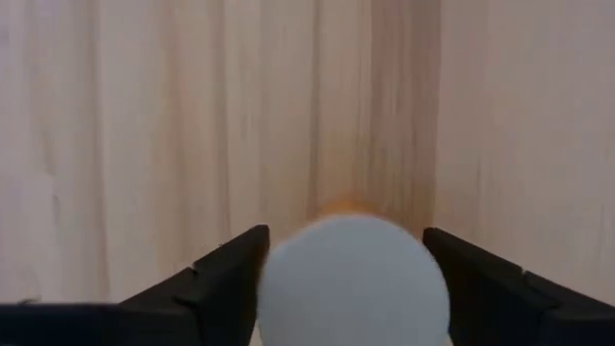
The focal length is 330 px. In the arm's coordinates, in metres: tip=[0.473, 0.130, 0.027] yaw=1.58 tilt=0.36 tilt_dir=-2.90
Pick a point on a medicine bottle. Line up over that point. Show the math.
Medicine bottle: pixel (350, 287)
Where the gripper would land: (353, 245)
Gap right in the image ≈ 0.000 m
Gap up in the image ≈ -0.003 m
Image right, in the arm's axes = (cos(yaw), sin(yaw)) = (cos(1.58), sin(1.58)) = (-0.009, 1.000)
Image up, in the arm's axes = (-sin(yaw), cos(yaw)) = (-1.000, -0.009)
Move = gap right · image right + gap up · image up = 0.000 · (-0.009, 1.000) + (-0.003) · (-1.000, -0.009) = (0.003, 0.000) m
Goal = tip + move = (0.473, 0.130) + (0.003, 0.000) = (0.476, 0.130) m
Distance to move = √(0.003² + 0.000²) = 0.003 m
Already lined up (within 0.02 m)? 0.003 < 0.02, so yes
